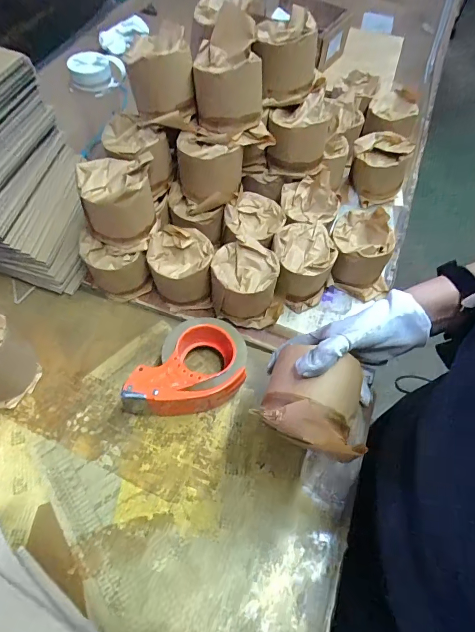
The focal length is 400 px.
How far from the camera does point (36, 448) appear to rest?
0.510 metres

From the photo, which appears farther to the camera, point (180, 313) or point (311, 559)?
point (180, 313)

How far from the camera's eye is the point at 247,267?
1.877ft

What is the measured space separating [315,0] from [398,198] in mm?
682

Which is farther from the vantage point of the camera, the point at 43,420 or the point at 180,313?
the point at 180,313

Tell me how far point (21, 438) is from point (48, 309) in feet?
0.673

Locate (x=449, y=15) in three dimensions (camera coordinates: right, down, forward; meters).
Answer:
(0.792, -1.127, 1.488)

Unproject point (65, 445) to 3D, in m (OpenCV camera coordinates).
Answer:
(-0.222, 0.166, 0.512)

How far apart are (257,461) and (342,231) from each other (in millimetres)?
360

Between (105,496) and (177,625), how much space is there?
0.159m

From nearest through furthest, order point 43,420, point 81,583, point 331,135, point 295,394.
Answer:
point 295,394 < point 81,583 < point 43,420 < point 331,135

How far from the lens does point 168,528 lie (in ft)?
1.527

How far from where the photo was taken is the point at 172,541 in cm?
45.9

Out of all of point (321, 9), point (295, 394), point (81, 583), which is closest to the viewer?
point (295, 394)

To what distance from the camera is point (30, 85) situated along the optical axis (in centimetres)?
53.6

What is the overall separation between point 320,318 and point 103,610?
46.0 cm

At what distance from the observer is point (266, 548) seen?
462 millimetres

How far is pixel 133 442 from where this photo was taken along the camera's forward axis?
51.5 centimetres

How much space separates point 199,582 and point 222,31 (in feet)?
2.424

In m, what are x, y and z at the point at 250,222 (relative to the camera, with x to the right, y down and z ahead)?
(0.021, -0.148, 0.630)

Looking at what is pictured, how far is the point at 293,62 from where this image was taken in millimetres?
651

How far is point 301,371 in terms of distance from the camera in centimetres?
38.5

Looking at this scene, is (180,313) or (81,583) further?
(180,313)
